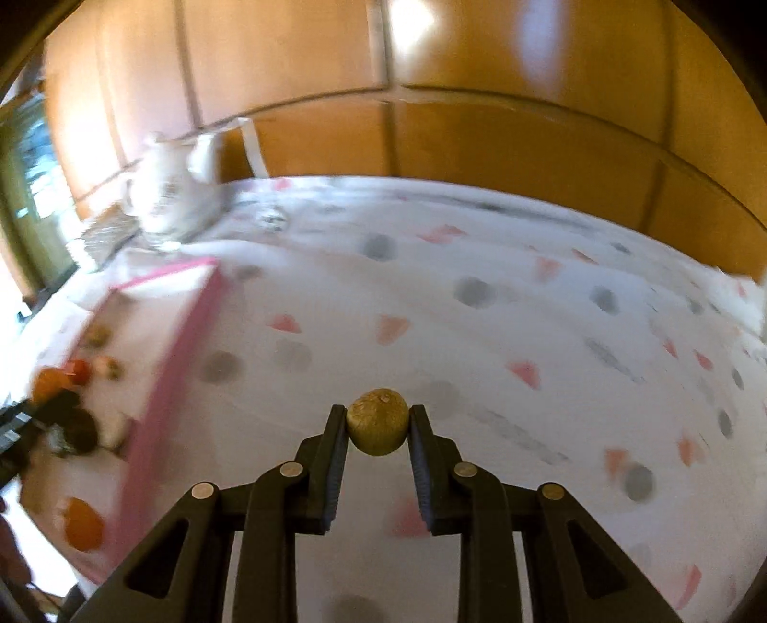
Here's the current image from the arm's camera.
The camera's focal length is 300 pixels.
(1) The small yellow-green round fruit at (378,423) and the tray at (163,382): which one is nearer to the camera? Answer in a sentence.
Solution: Between the small yellow-green round fruit at (378,423) and the tray at (163,382), the one closer to the camera is the small yellow-green round fruit.
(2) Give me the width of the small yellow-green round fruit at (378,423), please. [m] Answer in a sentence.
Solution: To fit around the small yellow-green round fruit at (378,423), the fingers should spread 0.023 metres.
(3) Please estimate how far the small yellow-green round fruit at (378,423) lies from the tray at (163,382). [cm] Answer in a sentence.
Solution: The actual distance between the small yellow-green round fruit at (378,423) and the tray at (163,382) is close to 15.7 centimetres.
